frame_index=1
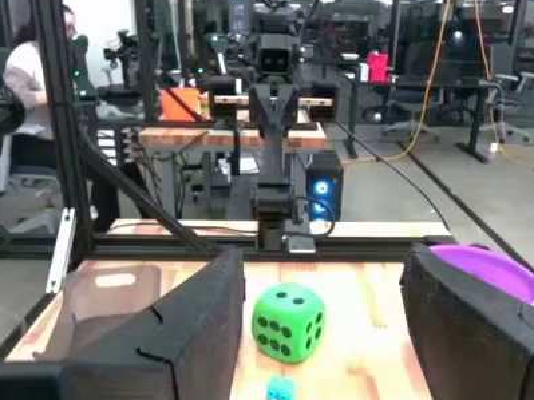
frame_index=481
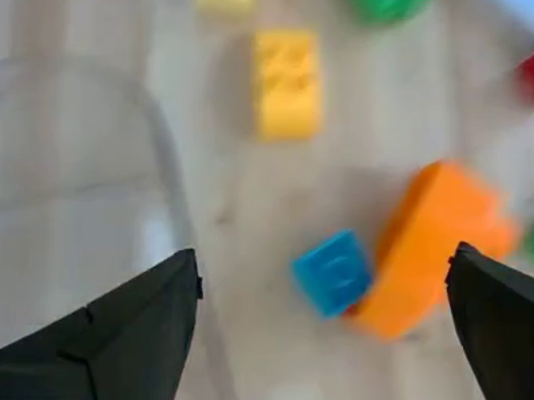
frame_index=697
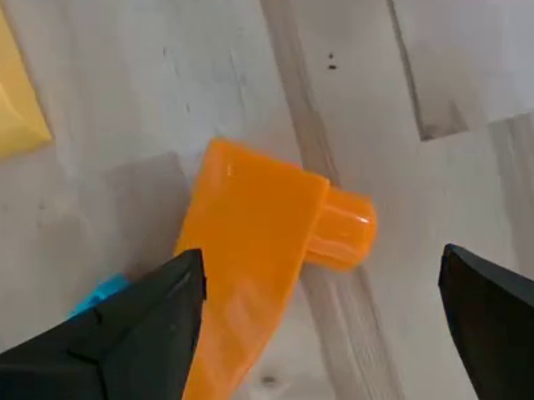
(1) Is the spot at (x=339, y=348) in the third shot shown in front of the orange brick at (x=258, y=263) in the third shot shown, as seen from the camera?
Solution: No
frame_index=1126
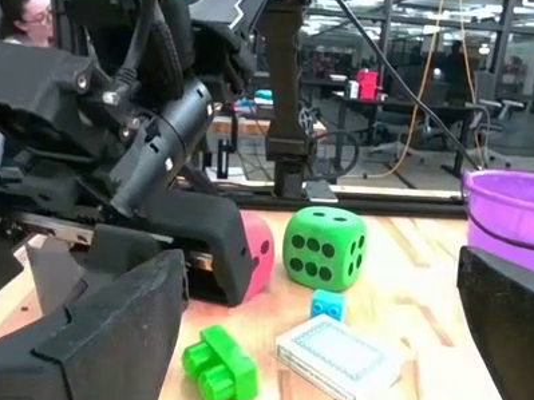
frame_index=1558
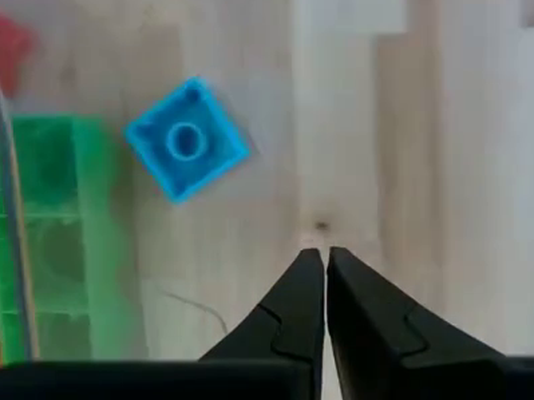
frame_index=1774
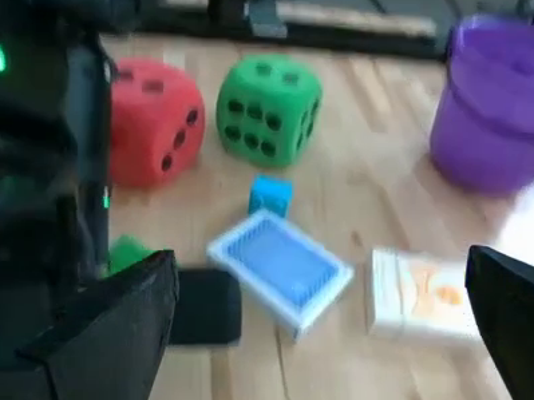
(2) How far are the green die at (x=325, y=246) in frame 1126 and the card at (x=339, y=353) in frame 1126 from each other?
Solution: 0.14 m
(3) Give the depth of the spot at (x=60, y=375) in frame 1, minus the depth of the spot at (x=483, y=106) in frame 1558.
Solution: -0.13 m
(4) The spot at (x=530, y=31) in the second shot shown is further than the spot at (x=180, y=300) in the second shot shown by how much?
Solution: 0.17 m
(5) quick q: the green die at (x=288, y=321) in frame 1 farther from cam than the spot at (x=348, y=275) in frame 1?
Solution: No
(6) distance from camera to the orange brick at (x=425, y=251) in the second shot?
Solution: 0.21 m
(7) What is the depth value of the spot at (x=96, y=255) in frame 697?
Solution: 0.17 m
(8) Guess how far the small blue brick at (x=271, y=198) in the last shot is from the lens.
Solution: 0.35 m
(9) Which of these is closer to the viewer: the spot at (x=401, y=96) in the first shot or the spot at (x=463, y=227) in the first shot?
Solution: The spot at (x=463, y=227) in the first shot
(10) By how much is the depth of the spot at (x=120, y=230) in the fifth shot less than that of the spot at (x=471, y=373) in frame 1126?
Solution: 0.20 m
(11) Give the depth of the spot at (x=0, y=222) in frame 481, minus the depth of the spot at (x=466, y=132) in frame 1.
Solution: -4.41 m
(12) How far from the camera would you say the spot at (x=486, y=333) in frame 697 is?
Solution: 0.08 m
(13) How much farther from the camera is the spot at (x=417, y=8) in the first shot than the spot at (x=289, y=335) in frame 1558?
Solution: 4.16 m
